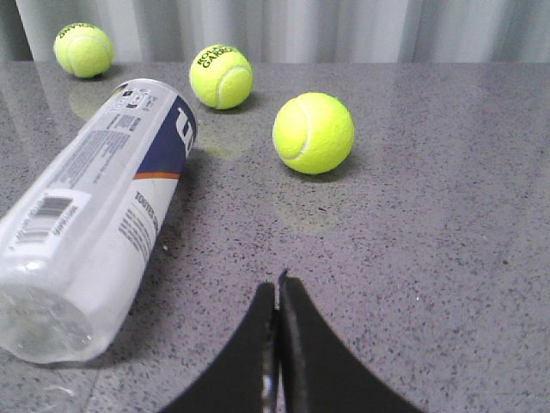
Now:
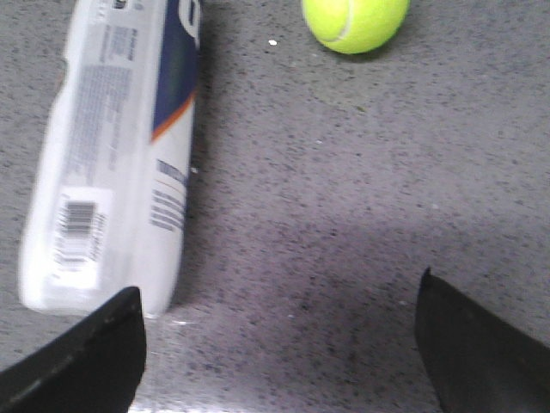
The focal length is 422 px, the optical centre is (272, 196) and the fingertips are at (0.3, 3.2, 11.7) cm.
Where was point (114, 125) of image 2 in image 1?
[106, 159]
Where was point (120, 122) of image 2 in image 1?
[111, 159]
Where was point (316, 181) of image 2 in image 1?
[282, 255]
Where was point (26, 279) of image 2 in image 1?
out of view
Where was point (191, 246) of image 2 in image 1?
[148, 306]
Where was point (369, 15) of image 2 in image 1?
[324, 132]
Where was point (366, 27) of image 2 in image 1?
[322, 142]
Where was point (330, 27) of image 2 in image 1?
[294, 143]
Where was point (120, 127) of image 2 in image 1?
[110, 161]
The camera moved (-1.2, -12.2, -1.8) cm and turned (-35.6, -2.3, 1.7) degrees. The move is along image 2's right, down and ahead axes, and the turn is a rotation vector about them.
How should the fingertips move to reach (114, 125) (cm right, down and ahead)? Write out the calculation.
Same point in image 1: (106, 159)
Lens distortion: small
With the camera's turn undone = (106, 159) rotated by (35.6, 2.3, -1.7) degrees = (73, -154)
Disparity in y = -154 - 125 = -279 px
Pixels from centre = -154 - 196 = -350 px
Depth = (focal length * move down - pixels from centre * move ahead) / disparity = (422 * (-12.2) - (-350) * (-1.8)) / (-279) = (-5148.4 - 630) / (-279) = -5778.4 / (-279) = 20.7 cm
Right of the camera = (x - centre x) * depth / focal length = (114 - 272) * 20.7 / 422 = -7.8 cm
Down from the camera = (y - centre y) * depth / focal length = (125 - 196) * 20.7 / 422 = -3.5 cm
From the fingertips = (right, down, depth) - fingertips = (-7.8, -3.5, 20.7) - (0.3, 3.2, 11.7) = (-8.1, -6.7, 9.0) cm
Between the fingers? no
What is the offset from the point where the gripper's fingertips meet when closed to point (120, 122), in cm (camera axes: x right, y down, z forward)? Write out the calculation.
Same point in image 1: (111, 159)
Lens distortion: small
With the camera's turn undone = (111, 159) rotated by (35.6, 2.3, -1.7) degrees = (79, -155)
Disparity in y = -155 - 122 = -277 px
Pixels from centre = -155 - 196 = -351 px
Depth = (focal length * move down - pixels from centre * move ahead) / disparity = (422 * (-12.2) - (-351) * (-1.8)) / (-277) = (-5148.4 - 631.8) / (-277) = -5780.2 / (-277) = 20.9 cm
Right of the camera = (x - centre x) * depth / focal length = (120 - 272) * 20.9 / 422 = -7.5 cm
Down from the camera = (y - centre y) * depth / focal length = (122 - 196) * 20.9 / 422 = -3.7 cm
From the fingertips = (right, down, depth) - fingertips = (-7.5, -3.7, 20.9) - (0.3, 3.2, 11.7) = (-7.8, -6.9, 9.2) cm
Between the fingers? no
